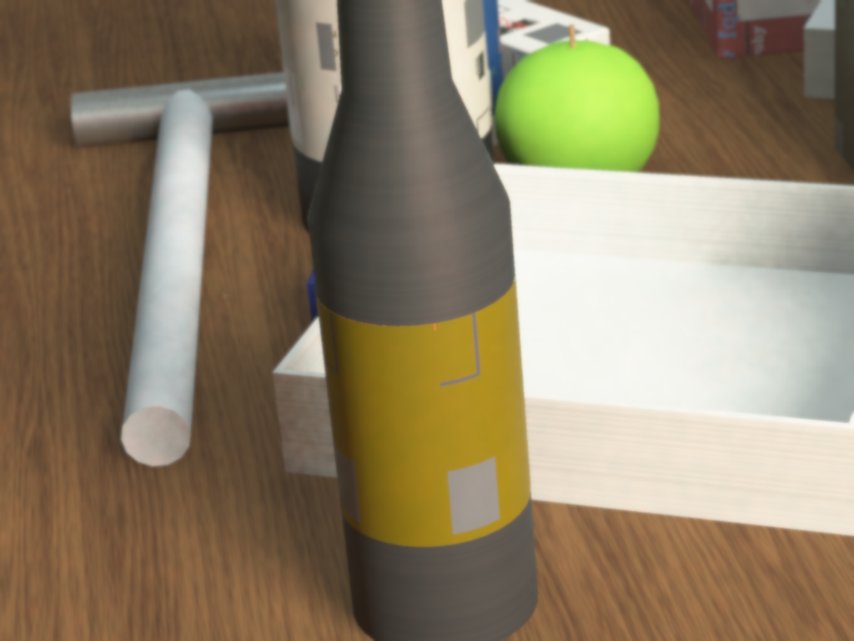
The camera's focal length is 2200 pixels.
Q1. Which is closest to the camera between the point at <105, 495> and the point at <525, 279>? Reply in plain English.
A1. The point at <105, 495> is the nearer one.

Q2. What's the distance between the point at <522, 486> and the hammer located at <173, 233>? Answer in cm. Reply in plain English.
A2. Approximately 29.4 cm.

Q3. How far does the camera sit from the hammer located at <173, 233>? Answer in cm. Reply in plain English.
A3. 92.0 cm, roughly.

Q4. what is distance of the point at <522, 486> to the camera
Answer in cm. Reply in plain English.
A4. 67.4 cm.

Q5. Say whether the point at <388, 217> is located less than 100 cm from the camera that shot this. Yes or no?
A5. yes

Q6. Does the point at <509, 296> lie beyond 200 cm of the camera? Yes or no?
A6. no

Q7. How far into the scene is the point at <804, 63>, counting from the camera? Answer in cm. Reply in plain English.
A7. Its depth is about 105.8 cm.

